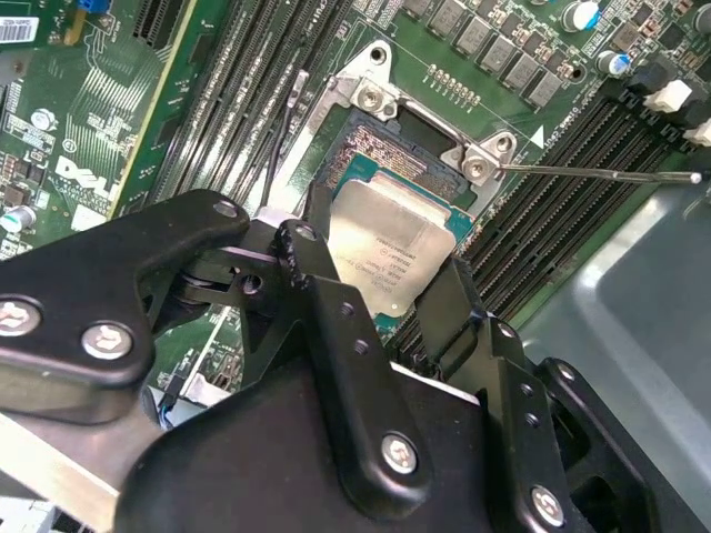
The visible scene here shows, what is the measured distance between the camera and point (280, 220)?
0.407 ft

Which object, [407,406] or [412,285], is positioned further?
[412,285]

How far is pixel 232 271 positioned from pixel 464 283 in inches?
2.79

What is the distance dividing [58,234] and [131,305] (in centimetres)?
15.0

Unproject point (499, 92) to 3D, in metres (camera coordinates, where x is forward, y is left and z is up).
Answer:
(0.155, -0.052, 0.061)

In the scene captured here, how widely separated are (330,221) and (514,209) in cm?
8.3

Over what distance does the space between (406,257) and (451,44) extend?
7.4 cm

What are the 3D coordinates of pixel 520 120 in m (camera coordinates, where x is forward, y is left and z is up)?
(0.159, -0.061, 0.052)

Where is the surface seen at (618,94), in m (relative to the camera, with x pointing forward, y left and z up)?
(0.144, -0.088, 0.056)

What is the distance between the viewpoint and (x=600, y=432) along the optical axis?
0.096 meters

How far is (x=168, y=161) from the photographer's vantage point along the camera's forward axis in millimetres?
165

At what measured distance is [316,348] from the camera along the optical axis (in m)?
0.078

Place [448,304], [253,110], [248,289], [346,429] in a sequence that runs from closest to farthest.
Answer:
[346,429]
[248,289]
[448,304]
[253,110]

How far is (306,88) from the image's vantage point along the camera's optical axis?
155 mm

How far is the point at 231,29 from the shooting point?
14.5cm

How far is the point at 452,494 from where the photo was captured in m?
0.068

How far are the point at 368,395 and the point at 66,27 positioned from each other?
0.147 m

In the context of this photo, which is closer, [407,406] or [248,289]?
[407,406]

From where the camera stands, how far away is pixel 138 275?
2.91 inches

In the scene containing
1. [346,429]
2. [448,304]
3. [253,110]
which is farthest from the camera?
[253,110]

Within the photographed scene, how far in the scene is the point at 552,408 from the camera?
106 mm

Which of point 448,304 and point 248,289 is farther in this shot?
point 448,304

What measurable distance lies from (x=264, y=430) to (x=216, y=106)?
129 millimetres
